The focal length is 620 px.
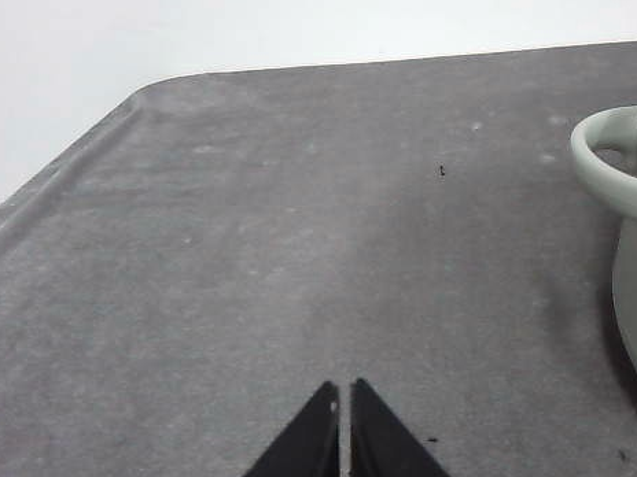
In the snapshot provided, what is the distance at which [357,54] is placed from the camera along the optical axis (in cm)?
73.1

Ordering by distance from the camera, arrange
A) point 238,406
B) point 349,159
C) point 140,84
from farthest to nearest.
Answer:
1. point 140,84
2. point 349,159
3. point 238,406

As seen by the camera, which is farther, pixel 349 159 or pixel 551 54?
pixel 551 54

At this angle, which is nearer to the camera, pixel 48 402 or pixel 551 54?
pixel 48 402

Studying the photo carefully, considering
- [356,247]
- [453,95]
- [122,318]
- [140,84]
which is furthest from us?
[140,84]

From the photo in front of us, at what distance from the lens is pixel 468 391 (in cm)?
28.3

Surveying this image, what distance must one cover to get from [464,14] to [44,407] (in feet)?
1.904

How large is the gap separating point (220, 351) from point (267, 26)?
1.643 feet

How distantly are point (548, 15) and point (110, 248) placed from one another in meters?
0.525

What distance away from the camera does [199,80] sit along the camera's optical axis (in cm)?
77.2

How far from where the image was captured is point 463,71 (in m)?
0.664

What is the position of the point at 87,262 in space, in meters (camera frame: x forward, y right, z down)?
(0.430, -0.155, 0.016)

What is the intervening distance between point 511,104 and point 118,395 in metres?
0.425

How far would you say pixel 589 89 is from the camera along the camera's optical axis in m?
0.571

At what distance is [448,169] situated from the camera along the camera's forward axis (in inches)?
18.75

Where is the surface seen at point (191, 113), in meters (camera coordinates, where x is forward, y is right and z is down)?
(0.671, -0.134, -0.133)

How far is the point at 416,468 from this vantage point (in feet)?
0.296

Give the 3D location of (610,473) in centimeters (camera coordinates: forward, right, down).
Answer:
(23.6, 11.3, 9.1)

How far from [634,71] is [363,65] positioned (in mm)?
294

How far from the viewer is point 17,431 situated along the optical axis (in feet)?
0.998

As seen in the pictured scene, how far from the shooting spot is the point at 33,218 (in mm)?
498

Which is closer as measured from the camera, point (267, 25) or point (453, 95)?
point (453, 95)

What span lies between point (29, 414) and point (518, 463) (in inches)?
9.07
